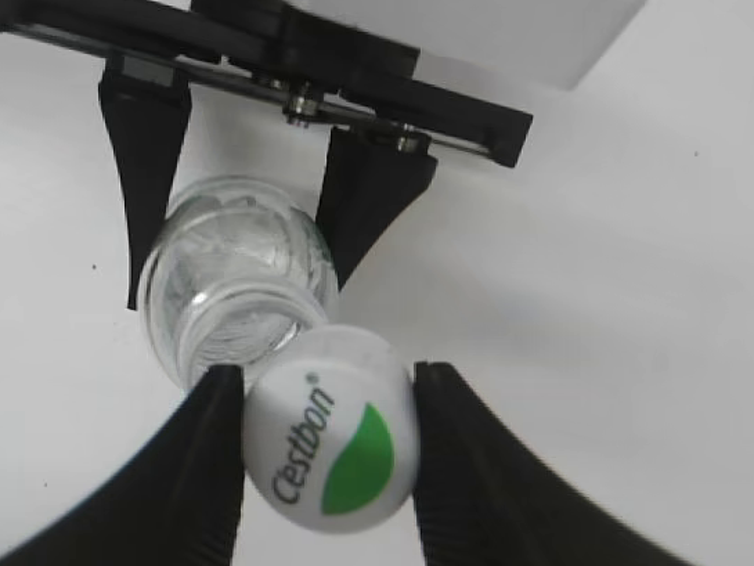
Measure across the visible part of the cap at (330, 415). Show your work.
True size ~ 3.6 cm
Edges: (330, 324), (330, 533)
Size in pixels = 533 - 324 = 209 px
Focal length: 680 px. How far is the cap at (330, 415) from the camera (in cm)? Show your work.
Depth = focal length * true size / size in pixels = 680 * 3.6 / 209 = 11.7 cm
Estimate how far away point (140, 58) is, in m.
0.175
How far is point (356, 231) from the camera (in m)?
0.224
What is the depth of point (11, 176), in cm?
28.1
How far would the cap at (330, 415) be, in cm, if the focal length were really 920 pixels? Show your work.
Depth = focal length * true size / size in pixels = 920 * 3.6 / 209 = 15.8 cm
